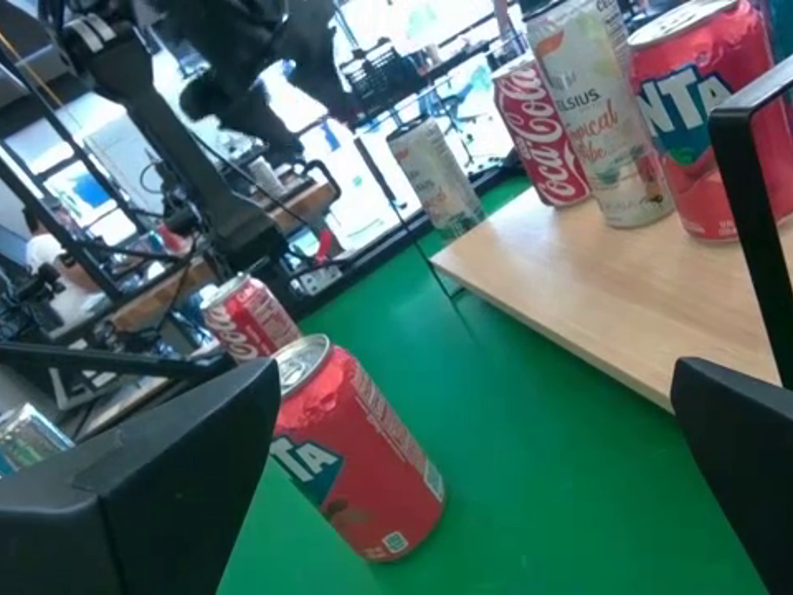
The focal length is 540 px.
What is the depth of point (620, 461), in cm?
28.0
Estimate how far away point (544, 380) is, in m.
0.364
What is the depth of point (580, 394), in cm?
33.6
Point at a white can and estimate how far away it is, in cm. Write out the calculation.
Location: (420, 149)
Opposite edges: (415, 190), (458, 165)
Apparent size = sqrt((458 - 415)^2 + (190 - 165)^2) = 50 px
Physical size ≈ 5.1 cm
Distance = focal length * physical size / apparent size = 540 * 5.1 / 50 = 55.1 cm
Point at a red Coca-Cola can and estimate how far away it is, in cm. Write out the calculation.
Location: (251, 324)
Opposite edges: (221, 343), (275, 299)
Apparent size = sqrt((275 - 221)^2 + (343 - 299)^2) = 70 px
Physical size ≈ 6.2 cm
Distance = focal length * physical size / apparent size = 540 * 6.2 / 70 = 47.8 cm
